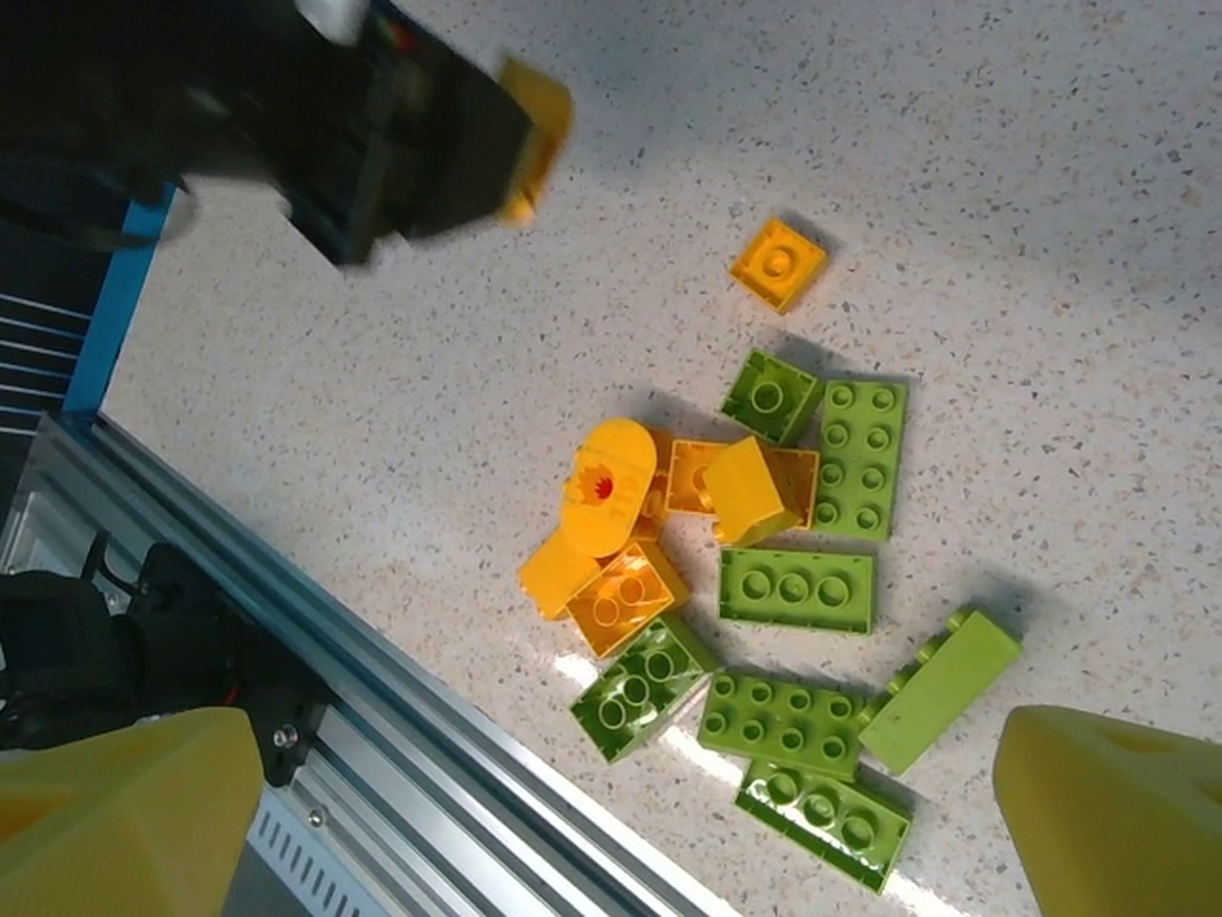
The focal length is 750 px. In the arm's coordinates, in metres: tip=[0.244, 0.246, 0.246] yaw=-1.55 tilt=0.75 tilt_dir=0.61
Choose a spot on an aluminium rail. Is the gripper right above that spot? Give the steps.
Aluminium rail: pixel (384, 707)
Spot straight below the gripper: (896, 626)
Gap right in the picture ≈ -0.279 m
Gap up in the picture ≈ -0.052 m
Picture right, in the arm's axes = (cos(yaw), sin(yaw)) = (cos(-1.55), sin(-1.55)) = (0.021, -1.000)
Picture up, in the arm's axes = (-sin(yaw), cos(yaw)) = (1.000, 0.021)
Move = gap right · picture right + gap up · picture up = -0.279 · (0.021, -1.000) + (-0.052) · (1.000, 0.021) = (-0.058, 0.278) m
New position = tip + move = (0.244, 0.246) + (-0.058, 0.278) = (0.186, 0.524) m
Distance to move = √((-0.058)² + 0.278²) = 0.284 m
Lined up (within 0.02 m)? 0.284 ≥ 0.02, so no
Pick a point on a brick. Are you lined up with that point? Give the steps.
Brick: pixel (533, 111)
Spot straight below the gripper: (896, 626)
Gap right in the picture ≈ -0.088 m
Gap up in the picture ≈ 0.177 m
Picture right, in the arm's axes = (cos(yaw), sin(yaw)) = (cos(-1.55), sin(-1.55)) = (0.021, -1.000)
Picture up, in the arm's axes = (-sin(yaw), cos(yaw)) = (1.000, 0.021)
Move = gap right · picture right + gap up · picture up = -0.088 · (0.021, -1.000) + 0.177 · (1.000, 0.021) = (0.175, 0.092) m
New position = tip + move = (0.244, 0.246) + (0.175, 0.092) = (0.419, 0.338) m
Distance to move = √(0.175² + 0.092²) = 0.198 m
Lined up (within 0.02 m)? 0.198 ≥ 0.02, so no
